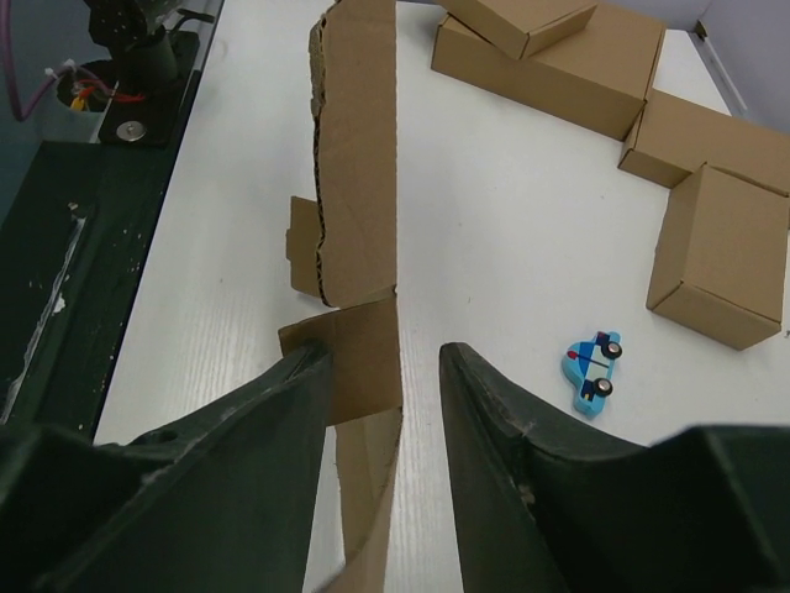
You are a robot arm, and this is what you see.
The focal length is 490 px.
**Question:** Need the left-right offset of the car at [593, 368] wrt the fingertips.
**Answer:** 175 millimeters right.

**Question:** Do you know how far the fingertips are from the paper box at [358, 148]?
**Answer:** 62 millimeters.

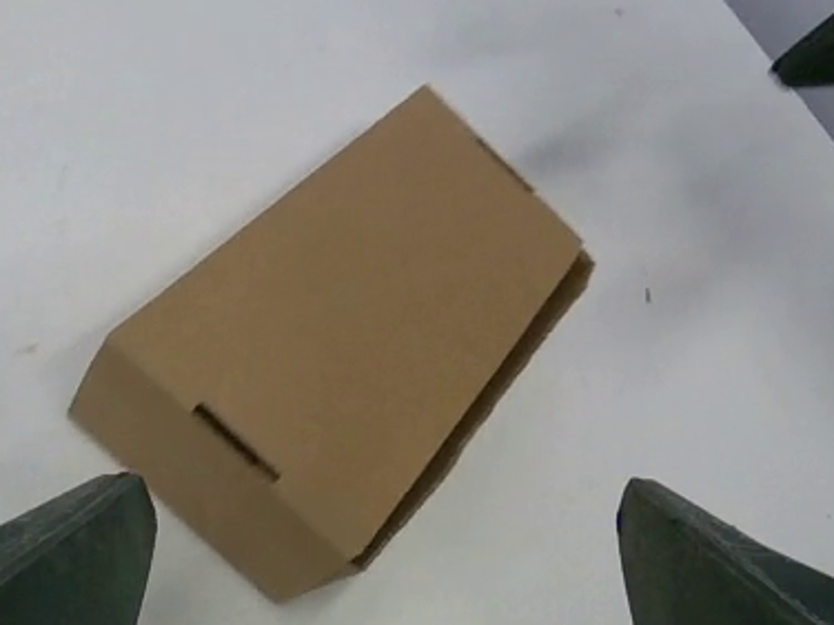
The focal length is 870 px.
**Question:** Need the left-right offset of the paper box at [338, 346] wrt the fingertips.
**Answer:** 18 millimeters left.

